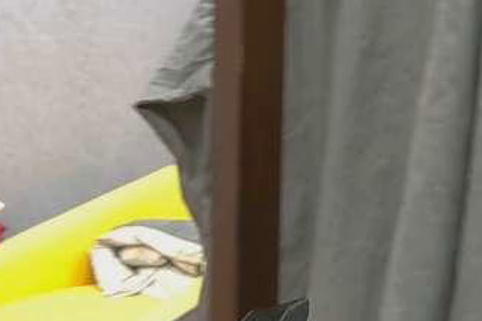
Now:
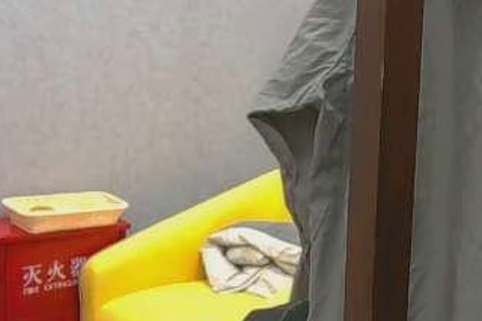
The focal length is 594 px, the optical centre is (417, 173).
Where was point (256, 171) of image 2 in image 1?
[153, 166]
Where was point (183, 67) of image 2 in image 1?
[65, 54]
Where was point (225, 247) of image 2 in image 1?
[117, 248]
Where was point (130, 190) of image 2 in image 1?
[6, 190]
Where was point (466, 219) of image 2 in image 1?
[310, 213]
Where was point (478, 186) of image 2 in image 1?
[320, 177]
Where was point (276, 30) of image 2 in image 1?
[172, 16]
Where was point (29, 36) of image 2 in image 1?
out of view
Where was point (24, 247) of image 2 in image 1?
out of view
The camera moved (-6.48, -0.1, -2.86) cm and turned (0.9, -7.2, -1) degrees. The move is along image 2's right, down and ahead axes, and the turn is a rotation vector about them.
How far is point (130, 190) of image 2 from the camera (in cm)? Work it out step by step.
Match in image 1: (6, 190)
Lens distortion: too large to triangulate
Depth by eye ≈ 201.1 cm
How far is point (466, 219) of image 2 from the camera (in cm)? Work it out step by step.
Match in image 1: (310, 213)
Lens distortion: small
With the camera's turn undone = (310, 213) rotated by (-0.9, 7.2, 1) degrees = (385, 221)
Shift in x = 385 - 466 = -81 px
Pixels from centre = 385 - 417 = -32 px
Depth = (focal length * move right - pixels from centre * move ahead) / shift = (594 * (-6.48) - (-32) * (-2.86)) / (-81) = (-3849.12 - 91.52) / (-81) = -3940.64 / (-81) = 48.6 cm
